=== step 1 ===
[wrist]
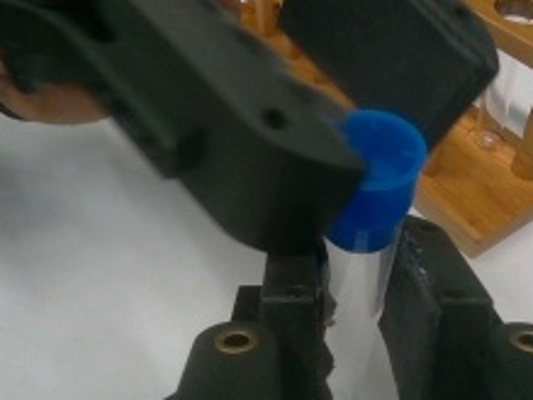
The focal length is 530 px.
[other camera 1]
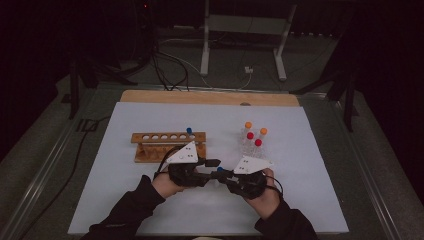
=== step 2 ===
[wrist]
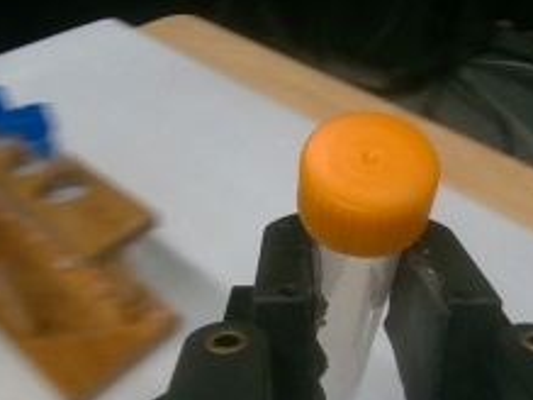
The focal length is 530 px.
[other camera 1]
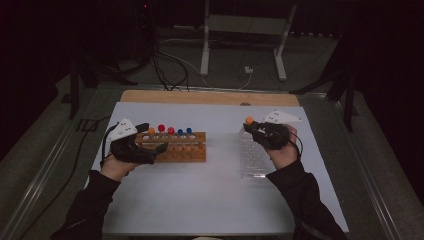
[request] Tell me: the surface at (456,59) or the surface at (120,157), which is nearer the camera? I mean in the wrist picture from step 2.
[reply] I'd say the surface at (120,157).
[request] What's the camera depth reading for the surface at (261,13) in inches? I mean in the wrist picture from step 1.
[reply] The camera is 13.2 inches from the surface at (261,13).
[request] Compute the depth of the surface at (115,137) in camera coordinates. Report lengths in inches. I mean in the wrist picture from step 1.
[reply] I'd say 12.4 inches.
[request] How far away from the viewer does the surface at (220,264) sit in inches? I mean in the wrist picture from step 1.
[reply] 9.7 inches or so.
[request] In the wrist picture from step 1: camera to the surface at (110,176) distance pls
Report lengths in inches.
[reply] That's 11.5 inches.
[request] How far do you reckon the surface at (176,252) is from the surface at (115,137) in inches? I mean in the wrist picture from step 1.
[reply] Around 3.8 inches.
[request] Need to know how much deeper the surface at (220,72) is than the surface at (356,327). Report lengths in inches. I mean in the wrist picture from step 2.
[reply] It's 18.0 inches farther away.
